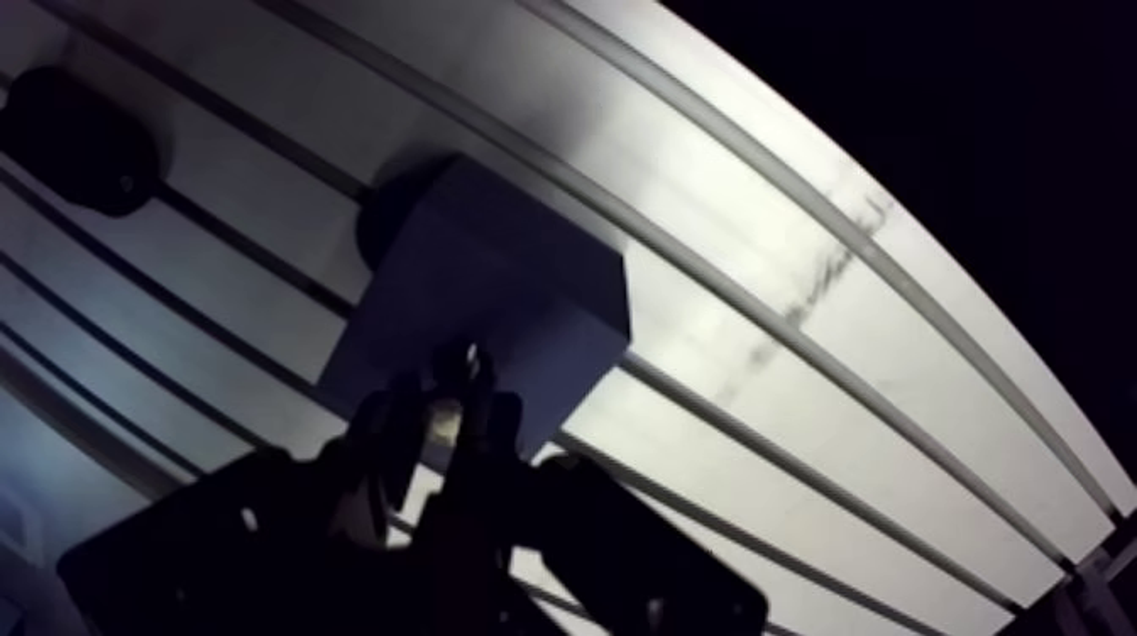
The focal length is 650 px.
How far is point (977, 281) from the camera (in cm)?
24.6
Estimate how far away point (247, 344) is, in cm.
28.7
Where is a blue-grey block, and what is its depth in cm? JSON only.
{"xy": [499, 276], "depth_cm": 18.2}
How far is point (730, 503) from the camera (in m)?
0.31
